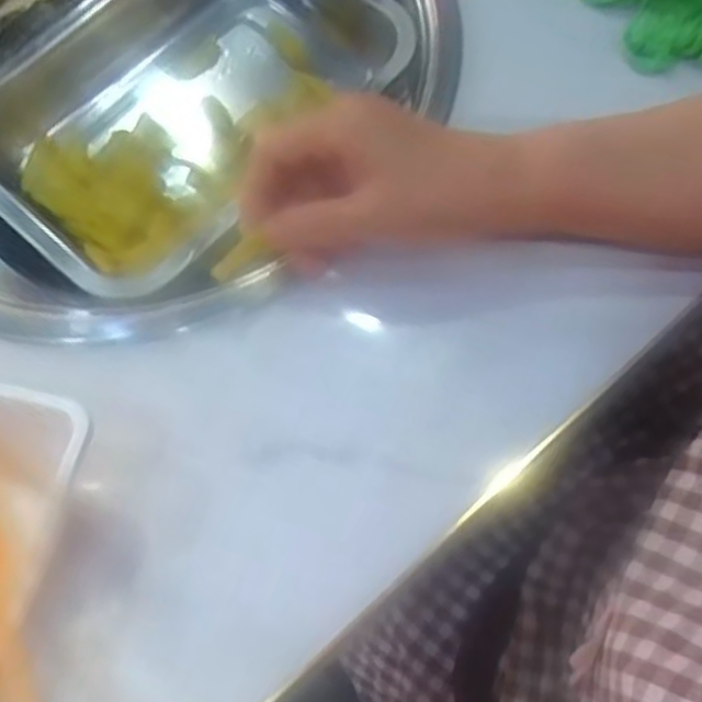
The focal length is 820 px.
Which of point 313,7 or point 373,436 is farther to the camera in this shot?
point 313,7

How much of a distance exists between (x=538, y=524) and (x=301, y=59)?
380mm

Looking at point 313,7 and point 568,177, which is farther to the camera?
point 313,7

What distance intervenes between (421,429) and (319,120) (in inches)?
6.27

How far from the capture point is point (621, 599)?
1.141ft

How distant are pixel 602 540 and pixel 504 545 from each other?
0.106m

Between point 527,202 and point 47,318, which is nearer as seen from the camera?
point 527,202

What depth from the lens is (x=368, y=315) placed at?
426 millimetres

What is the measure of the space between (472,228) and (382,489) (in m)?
0.138

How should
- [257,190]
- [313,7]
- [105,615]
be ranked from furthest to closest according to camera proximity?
[313,7] > [257,190] > [105,615]

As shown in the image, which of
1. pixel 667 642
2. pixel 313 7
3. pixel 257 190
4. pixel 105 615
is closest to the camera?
pixel 667 642

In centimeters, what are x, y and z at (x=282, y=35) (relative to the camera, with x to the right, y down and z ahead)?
(-4.7, -22.1, 58.1)

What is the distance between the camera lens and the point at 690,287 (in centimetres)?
41.9

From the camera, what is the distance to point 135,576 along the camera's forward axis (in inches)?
15.56

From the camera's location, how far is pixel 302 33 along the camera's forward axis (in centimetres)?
57.1

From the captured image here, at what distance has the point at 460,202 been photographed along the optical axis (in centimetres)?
39.9

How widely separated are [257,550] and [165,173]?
10.41 inches

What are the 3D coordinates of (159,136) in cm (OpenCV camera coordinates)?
(-12.6, -14.2, 55.5)

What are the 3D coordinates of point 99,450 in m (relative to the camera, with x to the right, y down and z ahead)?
(-0.125, 0.050, 0.418)

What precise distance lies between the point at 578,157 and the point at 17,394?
0.915 feet

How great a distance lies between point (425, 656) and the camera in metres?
0.560

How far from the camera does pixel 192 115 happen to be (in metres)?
0.561

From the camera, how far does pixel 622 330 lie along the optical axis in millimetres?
416
